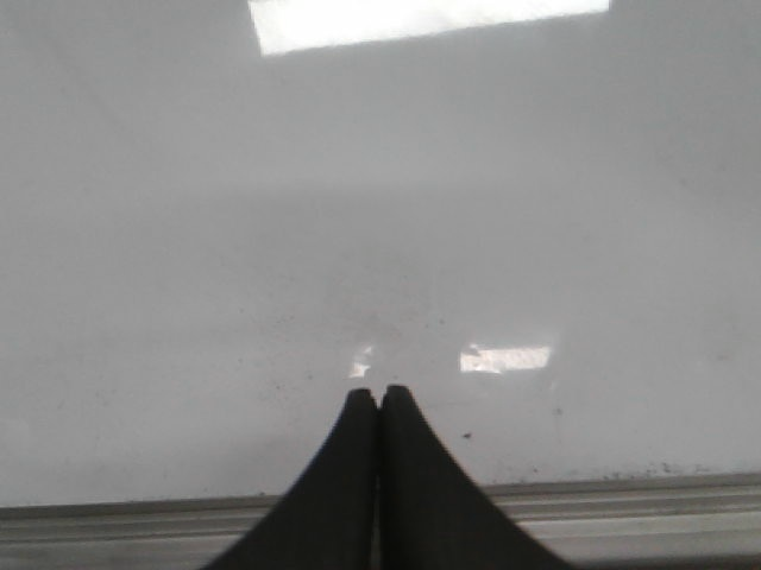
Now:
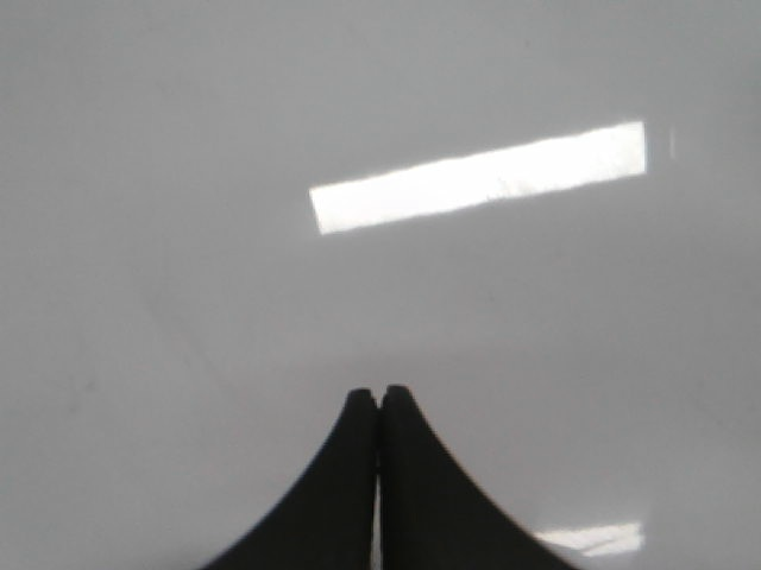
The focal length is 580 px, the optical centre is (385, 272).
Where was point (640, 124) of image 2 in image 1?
out of view
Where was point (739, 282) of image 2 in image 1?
[731, 31]
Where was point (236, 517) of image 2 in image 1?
[129, 277]
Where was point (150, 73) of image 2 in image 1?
out of view
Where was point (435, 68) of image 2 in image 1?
out of view
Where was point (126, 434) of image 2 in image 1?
out of view
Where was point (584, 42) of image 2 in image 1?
out of view
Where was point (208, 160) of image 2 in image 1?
out of view
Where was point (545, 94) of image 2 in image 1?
out of view
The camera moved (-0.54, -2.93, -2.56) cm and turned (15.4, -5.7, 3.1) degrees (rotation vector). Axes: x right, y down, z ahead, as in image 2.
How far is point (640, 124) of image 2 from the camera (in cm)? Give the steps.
Match in image 1: out of view, so can't triangulate
Estimated depth ≈ 20.3 cm
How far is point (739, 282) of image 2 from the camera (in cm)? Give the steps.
Match in image 1: (731, 31)
Lens distortion: small
Without the rotation = (731, 31) rotated by (-15.4, 5.7, -3.1) degrees = (774, 171)
Disparity in y = 171 − 282 = -111 px
Pixels from centre = 171 − 272 = -101 px
Depth = (focal length × move down − pixels from centre × move ahead) ÷ disparity = (580 × (-2.93) − (-101) × (-2.56)) ÷ (-111) = (-1699.4 − 258.56) ÷ (-111) = -1957.96 ÷ (-111) = 17.6 cm
